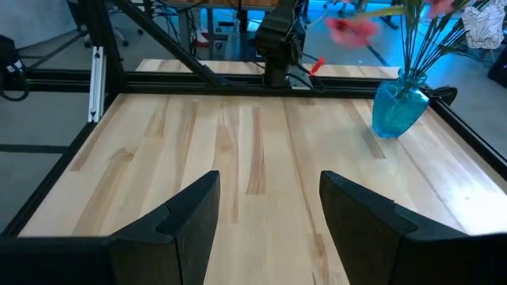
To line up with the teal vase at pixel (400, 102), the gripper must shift right.
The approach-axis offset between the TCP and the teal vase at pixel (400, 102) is thirty-five centimetres.
